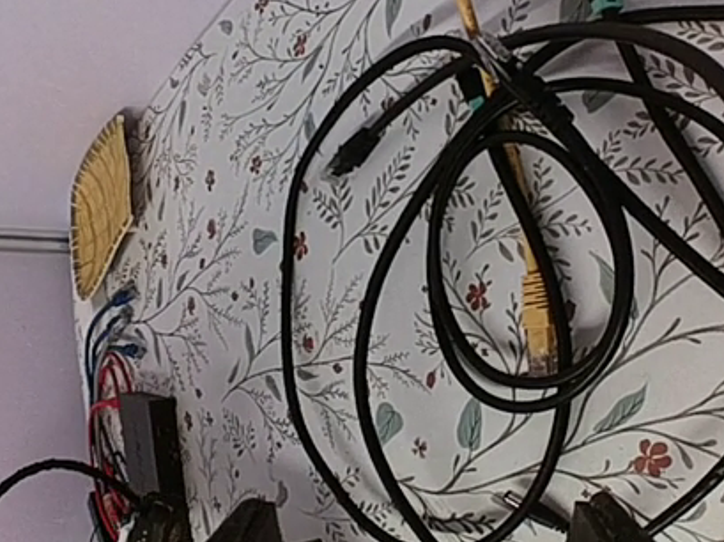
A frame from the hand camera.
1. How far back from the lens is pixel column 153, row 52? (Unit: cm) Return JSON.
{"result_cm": 51.7}
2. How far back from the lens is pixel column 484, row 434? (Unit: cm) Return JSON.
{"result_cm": 26.8}
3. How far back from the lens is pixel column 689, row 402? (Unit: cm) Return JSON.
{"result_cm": 19.4}
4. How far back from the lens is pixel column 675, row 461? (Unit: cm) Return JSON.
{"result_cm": 19.7}
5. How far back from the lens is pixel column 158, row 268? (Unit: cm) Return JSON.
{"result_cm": 56.4}
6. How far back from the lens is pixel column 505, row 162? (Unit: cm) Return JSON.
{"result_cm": 24.5}
